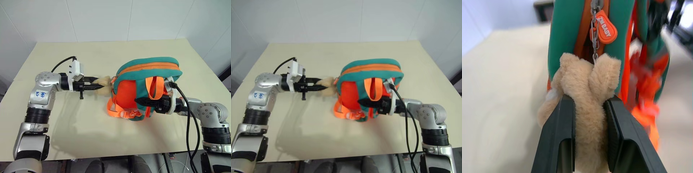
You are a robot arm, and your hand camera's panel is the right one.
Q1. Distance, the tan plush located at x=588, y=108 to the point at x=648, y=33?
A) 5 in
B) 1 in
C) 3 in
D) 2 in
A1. A

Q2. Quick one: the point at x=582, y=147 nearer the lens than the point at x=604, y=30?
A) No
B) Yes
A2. B

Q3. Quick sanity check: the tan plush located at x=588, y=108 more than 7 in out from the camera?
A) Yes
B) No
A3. B

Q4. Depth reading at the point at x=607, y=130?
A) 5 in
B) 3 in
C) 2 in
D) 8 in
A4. B

